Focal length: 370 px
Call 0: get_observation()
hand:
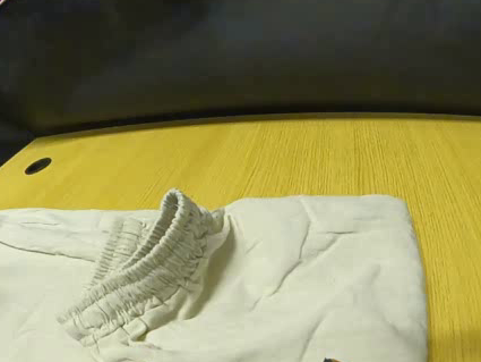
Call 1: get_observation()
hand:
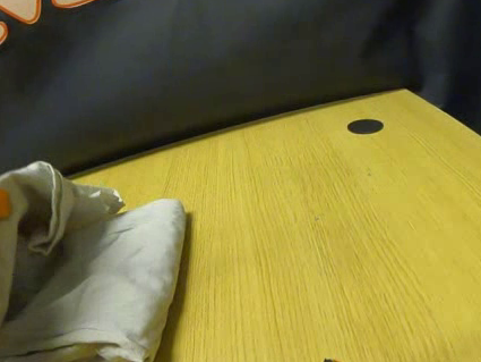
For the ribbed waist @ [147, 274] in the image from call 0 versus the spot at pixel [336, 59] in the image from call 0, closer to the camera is the ribbed waist @ [147, 274] in the image from call 0.
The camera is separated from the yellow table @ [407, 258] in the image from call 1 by 13 inches.
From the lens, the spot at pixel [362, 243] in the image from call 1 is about 14 inches away.
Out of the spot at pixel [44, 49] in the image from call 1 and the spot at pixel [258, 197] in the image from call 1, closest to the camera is the spot at pixel [258, 197] in the image from call 1.
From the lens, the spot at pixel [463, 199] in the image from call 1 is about 15 inches away.
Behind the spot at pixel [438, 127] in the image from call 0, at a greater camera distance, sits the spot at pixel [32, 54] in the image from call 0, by 4 inches.
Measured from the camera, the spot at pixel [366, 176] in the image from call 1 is 19 inches away.
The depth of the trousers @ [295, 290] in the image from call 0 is 12 inches.
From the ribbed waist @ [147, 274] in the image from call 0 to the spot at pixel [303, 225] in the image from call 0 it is 7 inches.
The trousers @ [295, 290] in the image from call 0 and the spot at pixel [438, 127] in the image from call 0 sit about 19 inches from each other.
